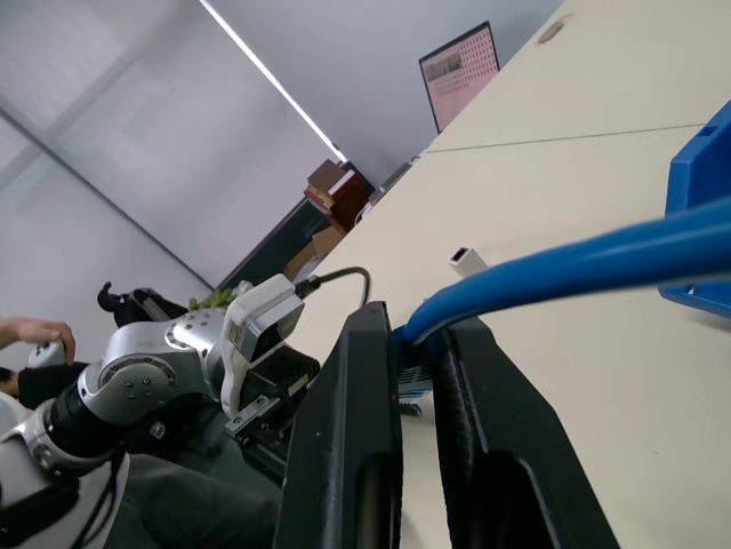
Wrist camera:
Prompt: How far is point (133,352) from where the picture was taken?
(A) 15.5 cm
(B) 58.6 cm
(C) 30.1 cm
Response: C

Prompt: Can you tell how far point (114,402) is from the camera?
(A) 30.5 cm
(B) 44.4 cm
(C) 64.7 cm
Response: A

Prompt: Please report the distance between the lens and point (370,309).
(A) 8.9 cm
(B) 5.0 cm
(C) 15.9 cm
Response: A

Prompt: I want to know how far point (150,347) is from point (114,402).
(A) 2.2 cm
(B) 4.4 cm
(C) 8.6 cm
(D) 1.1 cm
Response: B

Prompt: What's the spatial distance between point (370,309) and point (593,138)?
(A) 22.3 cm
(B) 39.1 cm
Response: B

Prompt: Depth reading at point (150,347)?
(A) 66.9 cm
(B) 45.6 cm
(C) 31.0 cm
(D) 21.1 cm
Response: C

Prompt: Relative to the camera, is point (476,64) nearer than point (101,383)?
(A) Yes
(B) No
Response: B

